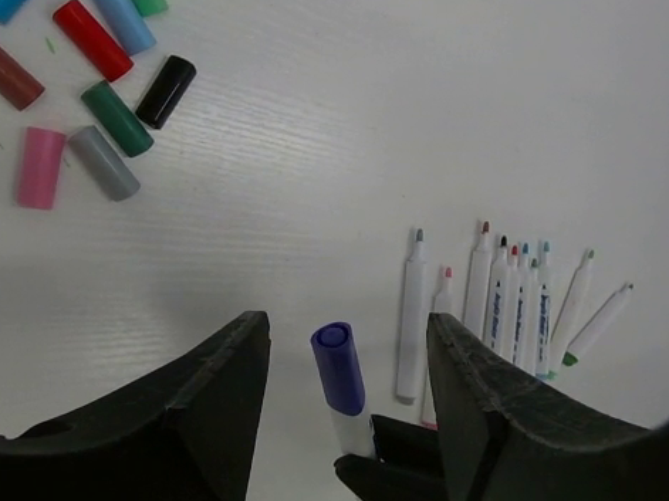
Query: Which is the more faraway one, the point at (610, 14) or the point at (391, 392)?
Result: point at (610, 14)
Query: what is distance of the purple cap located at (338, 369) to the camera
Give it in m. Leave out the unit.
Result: 0.158
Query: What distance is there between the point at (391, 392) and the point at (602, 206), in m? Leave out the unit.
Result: 0.249
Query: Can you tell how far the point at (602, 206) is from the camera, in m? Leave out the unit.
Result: 0.451
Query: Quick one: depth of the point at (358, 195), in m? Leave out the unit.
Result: 0.307
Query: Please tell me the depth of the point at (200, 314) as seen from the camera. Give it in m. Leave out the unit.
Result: 0.267
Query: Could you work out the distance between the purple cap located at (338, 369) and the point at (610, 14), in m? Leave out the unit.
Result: 0.393
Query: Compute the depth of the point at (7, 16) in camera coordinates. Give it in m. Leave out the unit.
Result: 0.203
